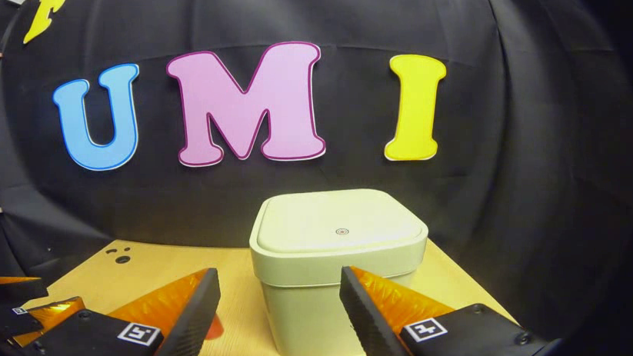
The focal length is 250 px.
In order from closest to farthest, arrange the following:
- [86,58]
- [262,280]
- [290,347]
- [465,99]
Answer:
[262,280], [290,347], [86,58], [465,99]

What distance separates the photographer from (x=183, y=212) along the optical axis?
61.5cm

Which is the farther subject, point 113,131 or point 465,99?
point 465,99

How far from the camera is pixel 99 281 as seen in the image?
43.6 centimetres

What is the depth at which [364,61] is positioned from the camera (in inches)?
19.46

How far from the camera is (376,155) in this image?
597 millimetres

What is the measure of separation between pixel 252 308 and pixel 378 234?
1.237 feet

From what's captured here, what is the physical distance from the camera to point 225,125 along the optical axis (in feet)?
1.691

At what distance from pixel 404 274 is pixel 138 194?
2.233ft

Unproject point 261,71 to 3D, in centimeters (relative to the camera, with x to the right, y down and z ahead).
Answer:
(-11.1, -25.8, 47.7)

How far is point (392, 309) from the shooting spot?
3.65 inches

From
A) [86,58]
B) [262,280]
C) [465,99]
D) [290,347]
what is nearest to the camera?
[262,280]

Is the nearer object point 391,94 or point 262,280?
point 262,280

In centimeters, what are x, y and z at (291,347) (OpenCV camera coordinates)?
(-2.1, 26.5, 26.2)

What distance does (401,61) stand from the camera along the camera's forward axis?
495mm

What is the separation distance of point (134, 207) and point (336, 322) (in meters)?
0.664

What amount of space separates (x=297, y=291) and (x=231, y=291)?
0.376 m

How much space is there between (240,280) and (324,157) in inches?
15.94

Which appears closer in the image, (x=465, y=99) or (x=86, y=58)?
(x=86, y=58)

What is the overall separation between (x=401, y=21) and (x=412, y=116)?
271 millimetres

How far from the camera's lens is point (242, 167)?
0.569 meters

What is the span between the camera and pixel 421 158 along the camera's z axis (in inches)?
24.19

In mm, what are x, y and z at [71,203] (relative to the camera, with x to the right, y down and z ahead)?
(-806, 114, 517)
